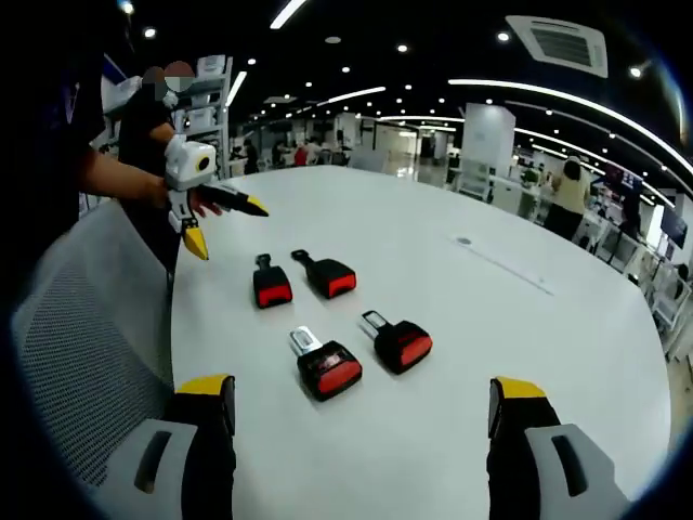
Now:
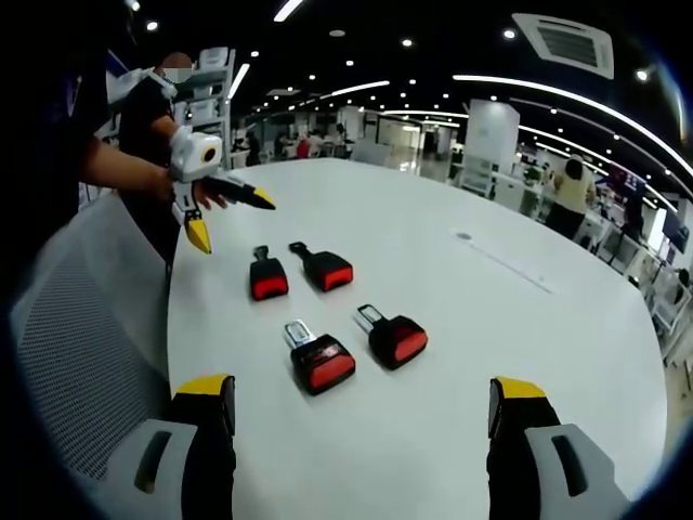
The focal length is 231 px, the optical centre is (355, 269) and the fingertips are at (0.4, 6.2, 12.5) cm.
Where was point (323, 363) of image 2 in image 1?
[330, 369]
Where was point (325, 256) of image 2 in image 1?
[327, 263]
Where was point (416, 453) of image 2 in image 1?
[423, 454]
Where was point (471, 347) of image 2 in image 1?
[473, 349]
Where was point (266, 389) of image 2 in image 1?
[273, 396]
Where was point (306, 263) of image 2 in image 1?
[309, 271]
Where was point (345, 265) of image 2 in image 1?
[348, 272]
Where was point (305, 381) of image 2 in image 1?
[313, 388]
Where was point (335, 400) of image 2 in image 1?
[342, 405]
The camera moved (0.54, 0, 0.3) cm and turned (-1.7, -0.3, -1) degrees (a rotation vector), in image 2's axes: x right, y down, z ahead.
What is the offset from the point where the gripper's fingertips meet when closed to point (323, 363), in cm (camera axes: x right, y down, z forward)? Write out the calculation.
Same point in image 1: (330, 369)
Lens distortion: small
Without the rotation = (330, 369) rotated by (1.7, 0.3, 1) degrees = (330, 360)
Disparity in x = 330 − 323 = 7 px, too small to triangulate
Depth by eye ≈ 19.5 cm
Right of the camera ≈ -2.8 cm
Down from the camera ≈ 8.5 cm
Offset = (right, down, depth) − fingertips = (-2.8, 8.5, 19.5) − (0.4, 6.2, 12.5) = (-3.2, 2.3, 7.0) cm
Between the fingers? no
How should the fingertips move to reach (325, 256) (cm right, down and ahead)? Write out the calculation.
Same point in image 1: (327, 263)
Lens distortion: small
Without the rotation = (327, 263) rotated by (1.7, 0.3, 1) degrees = (328, 256)
Disparity in x = 328 − 325 = 3 px, too small to triangulate
Depth by eye ≈ 34.6 cm
Right of the camera = (x − centre x) × depth / focal length = (325 − 355) × 34.6 / 231 = -4.5 cm
Down from the camera = (y − centre y) × depth / focal length = (256 − 269) × 34.6 / 231 = -1.9 cm
Offset = (right, down, depth) − fingertips = (-4.5, -1.9, 34.6) − (0.4, 6.2, 12.5) = (-4.9, -8.1, 22.1) cm
Between the fingers? no
